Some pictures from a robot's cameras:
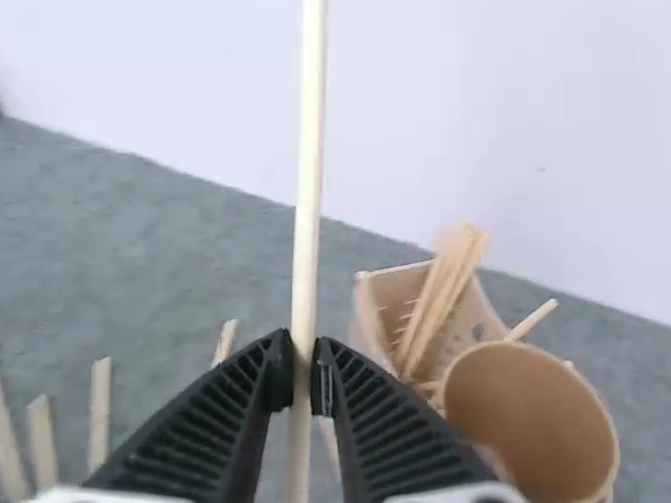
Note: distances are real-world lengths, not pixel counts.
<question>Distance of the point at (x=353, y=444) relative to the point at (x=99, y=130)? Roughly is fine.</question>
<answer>56 centimeters.</answer>
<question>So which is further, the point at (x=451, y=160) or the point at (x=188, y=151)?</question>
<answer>The point at (x=188, y=151).</answer>
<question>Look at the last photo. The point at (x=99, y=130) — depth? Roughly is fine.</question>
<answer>56 centimeters.</answer>
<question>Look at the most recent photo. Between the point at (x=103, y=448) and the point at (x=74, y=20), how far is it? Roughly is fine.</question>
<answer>38 centimeters.</answer>
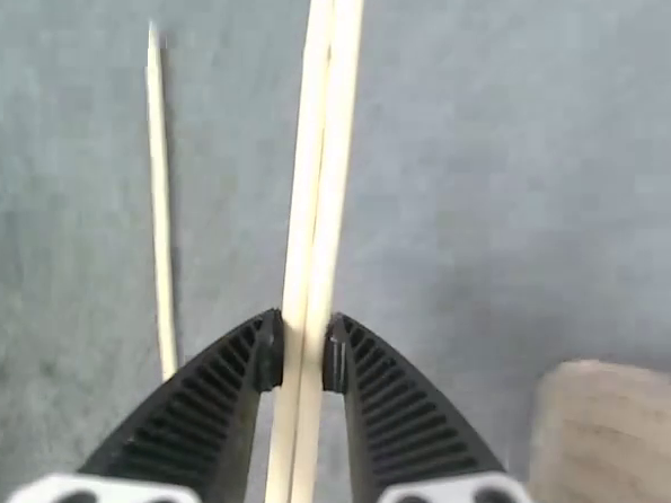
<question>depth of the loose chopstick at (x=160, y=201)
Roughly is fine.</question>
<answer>24 centimeters.</answer>
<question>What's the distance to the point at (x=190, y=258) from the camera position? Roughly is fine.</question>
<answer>24 centimeters.</answer>
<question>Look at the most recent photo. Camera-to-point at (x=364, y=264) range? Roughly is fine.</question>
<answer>25 centimeters.</answer>
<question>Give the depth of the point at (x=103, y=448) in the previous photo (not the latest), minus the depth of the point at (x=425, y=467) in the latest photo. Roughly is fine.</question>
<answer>26 centimeters.</answer>
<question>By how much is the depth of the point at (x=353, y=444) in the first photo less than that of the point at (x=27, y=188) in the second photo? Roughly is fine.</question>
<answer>14 centimeters.</answer>
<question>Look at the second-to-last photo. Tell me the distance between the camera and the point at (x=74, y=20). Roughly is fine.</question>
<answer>47 centimeters.</answer>
